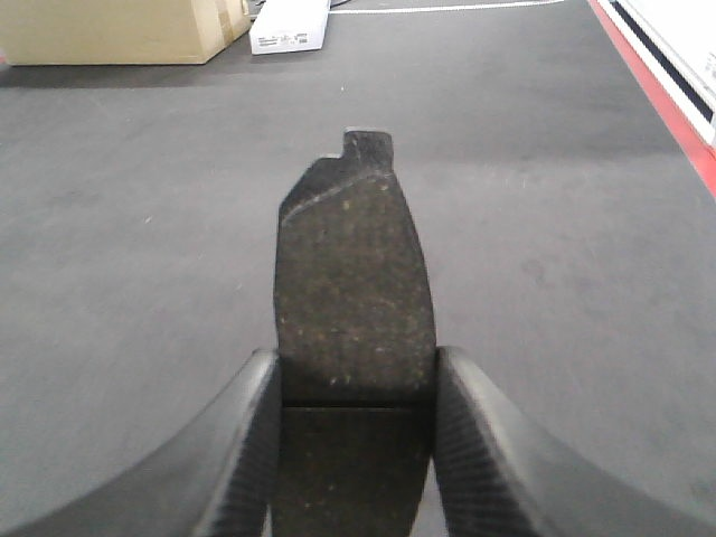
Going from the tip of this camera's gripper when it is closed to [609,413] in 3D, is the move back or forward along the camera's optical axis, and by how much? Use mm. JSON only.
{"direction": "forward", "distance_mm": 258}

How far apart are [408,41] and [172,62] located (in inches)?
18.27

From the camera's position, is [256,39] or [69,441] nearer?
[69,441]

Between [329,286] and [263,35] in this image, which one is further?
[263,35]

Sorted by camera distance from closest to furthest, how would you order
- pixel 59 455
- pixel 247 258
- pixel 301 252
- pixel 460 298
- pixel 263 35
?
pixel 301 252
pixel 59 455
pixel 460 298
pixel 247 258
pixel 263 35

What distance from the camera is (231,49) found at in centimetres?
114.6

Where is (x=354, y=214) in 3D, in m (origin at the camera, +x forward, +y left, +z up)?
(0.118, 0.001, 0.008)

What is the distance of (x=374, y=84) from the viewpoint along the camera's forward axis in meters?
0.924

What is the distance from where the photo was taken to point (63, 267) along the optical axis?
57.2 centimetres

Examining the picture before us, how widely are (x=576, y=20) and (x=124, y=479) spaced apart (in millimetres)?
1220

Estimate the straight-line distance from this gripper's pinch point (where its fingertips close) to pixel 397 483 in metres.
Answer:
0.026

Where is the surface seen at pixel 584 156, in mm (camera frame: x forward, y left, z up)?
(667, -271, 114)

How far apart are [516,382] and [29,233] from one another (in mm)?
552

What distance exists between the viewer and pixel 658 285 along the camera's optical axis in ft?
1.556

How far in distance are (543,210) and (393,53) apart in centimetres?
58.7

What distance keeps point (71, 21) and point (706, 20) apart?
3.553ft

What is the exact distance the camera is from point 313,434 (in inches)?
4.86

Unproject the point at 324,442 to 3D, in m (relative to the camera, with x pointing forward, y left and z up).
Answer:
(0.124, 0.007, -0.043)

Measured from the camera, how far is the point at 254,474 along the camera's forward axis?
92 mm

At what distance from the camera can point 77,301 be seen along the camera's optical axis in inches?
20.72

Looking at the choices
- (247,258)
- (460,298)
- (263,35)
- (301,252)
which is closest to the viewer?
(301,252)

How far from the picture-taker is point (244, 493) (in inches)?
3.32

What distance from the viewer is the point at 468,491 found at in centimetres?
9.3

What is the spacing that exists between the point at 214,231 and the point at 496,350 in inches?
13.07

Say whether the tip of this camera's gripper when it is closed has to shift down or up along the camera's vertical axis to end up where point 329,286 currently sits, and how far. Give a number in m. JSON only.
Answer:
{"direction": "up", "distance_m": 0.022}

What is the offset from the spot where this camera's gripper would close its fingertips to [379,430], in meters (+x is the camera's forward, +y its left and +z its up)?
(0.003, -0.005, -0.010)

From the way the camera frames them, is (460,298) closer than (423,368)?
No
